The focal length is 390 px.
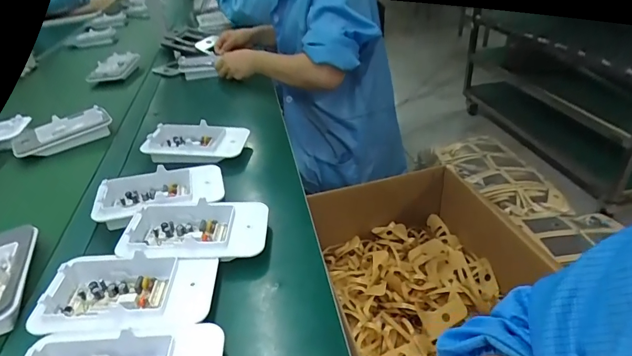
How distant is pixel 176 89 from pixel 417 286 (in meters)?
0.83

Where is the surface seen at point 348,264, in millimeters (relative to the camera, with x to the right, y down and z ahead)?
(87, 234, 1058)

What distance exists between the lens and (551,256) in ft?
3.72

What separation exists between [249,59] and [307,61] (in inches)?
7.06

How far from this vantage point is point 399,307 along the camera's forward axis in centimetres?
88.1

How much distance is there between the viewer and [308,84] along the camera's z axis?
98.6 cm

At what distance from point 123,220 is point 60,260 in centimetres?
9.9

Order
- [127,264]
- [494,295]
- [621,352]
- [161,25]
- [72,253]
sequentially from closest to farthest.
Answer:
1. [621,352]
2. [127,264]
3. [72,253]
4. [494,295]
5. [161,25]

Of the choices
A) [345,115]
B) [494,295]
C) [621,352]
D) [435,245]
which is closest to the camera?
[621,352]

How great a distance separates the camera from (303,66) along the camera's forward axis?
0.93 m

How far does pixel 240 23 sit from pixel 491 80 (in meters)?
1.66

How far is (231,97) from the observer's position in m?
1.08

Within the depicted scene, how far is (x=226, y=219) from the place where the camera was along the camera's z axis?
534 millimetres

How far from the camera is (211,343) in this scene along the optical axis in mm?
369

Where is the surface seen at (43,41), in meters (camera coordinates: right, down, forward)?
(-1.334, -0.670, 1.926)

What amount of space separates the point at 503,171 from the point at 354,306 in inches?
34.31

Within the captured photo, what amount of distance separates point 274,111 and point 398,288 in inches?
21.80

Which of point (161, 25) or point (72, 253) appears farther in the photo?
point (161, 25)

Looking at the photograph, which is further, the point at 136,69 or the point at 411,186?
the point at 136,69

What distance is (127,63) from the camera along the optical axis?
1209 mm

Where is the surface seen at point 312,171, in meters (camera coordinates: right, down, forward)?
(-0.011, -0.019, 1.116)

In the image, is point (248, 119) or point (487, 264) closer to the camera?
point (487, 264)

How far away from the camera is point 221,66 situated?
1.02 meters
